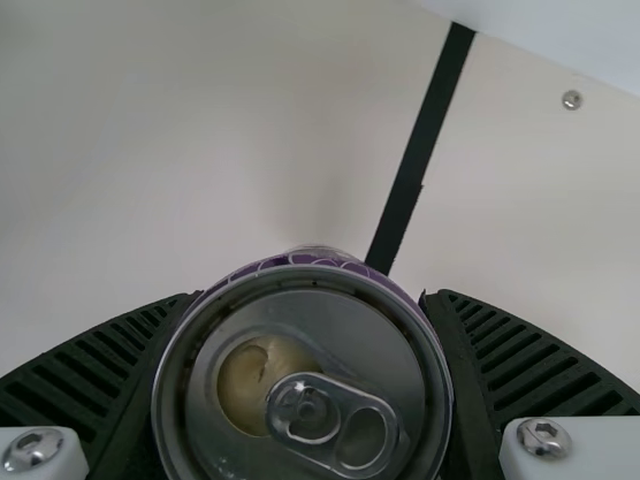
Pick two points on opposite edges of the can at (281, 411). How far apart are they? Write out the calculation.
Actual span ≈ 5.5 cm
Edges: (160, 452), (444, 358)
Span in the image = sqrt((444 - 160)^2 + (452 - 358)^2) = 299 px
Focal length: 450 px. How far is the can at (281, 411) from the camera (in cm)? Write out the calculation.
Distance = focal length * actual span / span in the image = 450 * 5.5 / 299 = 8.3 cm
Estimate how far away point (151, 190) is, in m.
0.300
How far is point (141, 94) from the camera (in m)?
0.300
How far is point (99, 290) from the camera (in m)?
0.297
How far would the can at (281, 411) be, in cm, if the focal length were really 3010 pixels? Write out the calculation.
Distance = focal length * actual span / span in the image = 3010 * 5.5 / 299 = 55.4 cm
